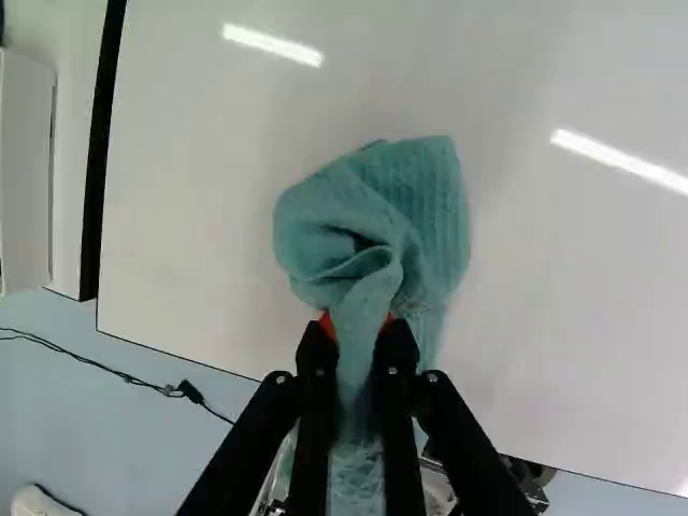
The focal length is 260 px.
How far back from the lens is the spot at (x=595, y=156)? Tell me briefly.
The camera is separated from the spot at (x=595, y=156) by 0.178 meters.

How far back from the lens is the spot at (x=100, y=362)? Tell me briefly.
From the lens, the spot at (x=100, y=362) is about 1.219 meters away.

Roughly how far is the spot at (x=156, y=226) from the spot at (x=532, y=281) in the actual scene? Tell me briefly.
The spot at (x=156, y=226) and the spot at (x=532, y=281) are 0.312 meters apart.

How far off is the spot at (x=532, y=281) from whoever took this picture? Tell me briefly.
In this image, the depth of the spot at (x=532, y=281) is roughly 0.199 meters.

